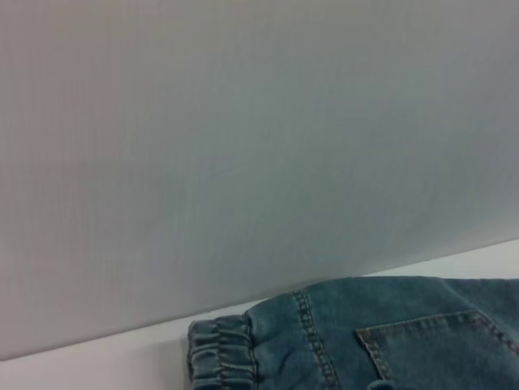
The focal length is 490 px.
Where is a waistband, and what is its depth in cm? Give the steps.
Position in the image: (223, 353)
Edges: (187, 352), (252, 352)
Size in the image = 252 - 187 = 65 px
Real size ≈ 4.6 cm
Distance = focal length × real size / size in the image = 490 × 4.6 / 65 = 34.7 cm
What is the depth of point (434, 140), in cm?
35.2
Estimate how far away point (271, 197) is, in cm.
32.7
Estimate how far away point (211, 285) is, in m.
0.36
